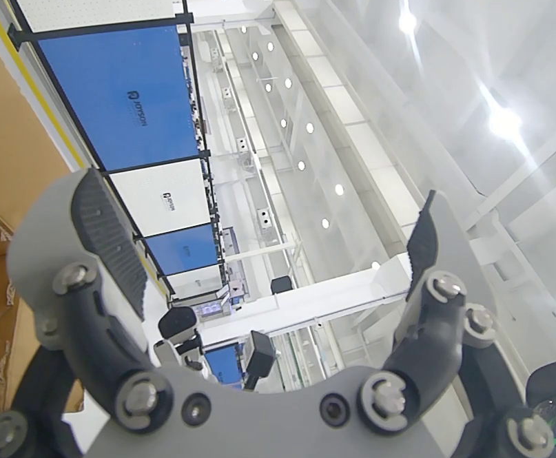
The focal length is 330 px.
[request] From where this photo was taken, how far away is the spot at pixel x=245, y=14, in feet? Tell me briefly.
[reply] Estimated at 23.6 feet.
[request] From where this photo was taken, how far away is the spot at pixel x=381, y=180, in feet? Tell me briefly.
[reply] Estimated at 21.4 feet.
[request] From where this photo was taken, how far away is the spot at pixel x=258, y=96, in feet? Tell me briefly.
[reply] Estimated at 27.9 feet.
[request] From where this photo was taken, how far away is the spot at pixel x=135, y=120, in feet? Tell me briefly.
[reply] Estimated at 8.9 feet.
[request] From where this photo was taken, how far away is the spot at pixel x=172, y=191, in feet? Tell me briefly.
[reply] Estimated at 12.1 feet.
